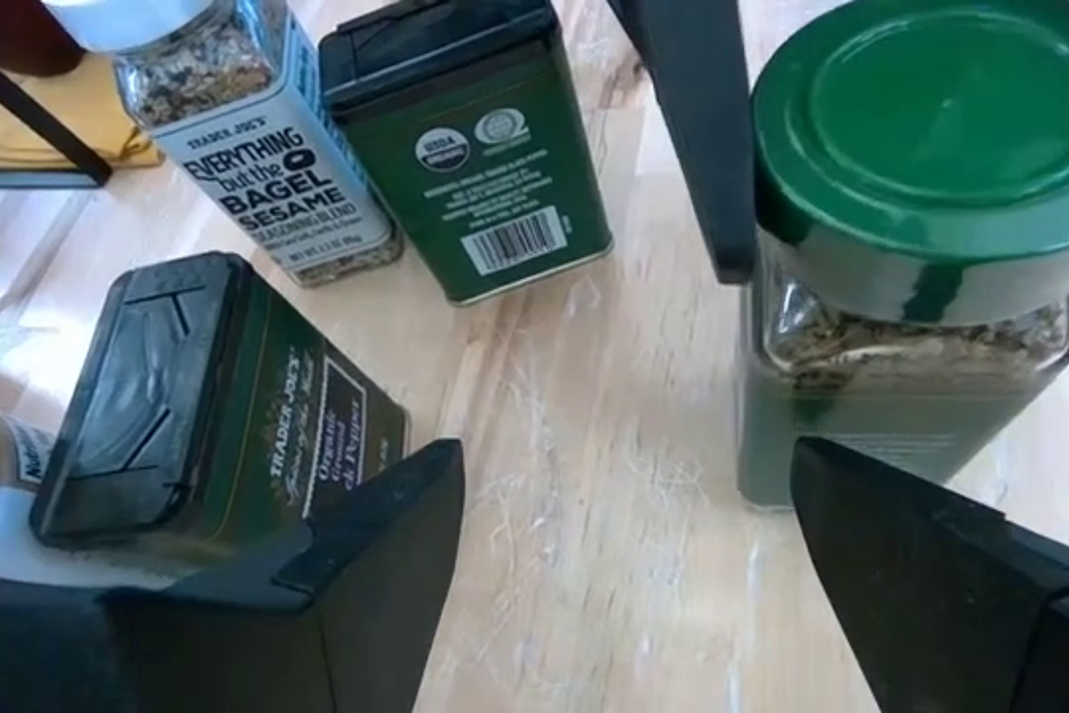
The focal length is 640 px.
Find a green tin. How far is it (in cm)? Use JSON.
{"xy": [446, 78], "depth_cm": 14.5}
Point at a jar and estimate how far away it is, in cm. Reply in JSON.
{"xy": [967, 121], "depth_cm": 7.2}
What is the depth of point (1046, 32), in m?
0.073
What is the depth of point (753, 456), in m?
0.133
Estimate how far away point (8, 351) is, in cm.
25.4
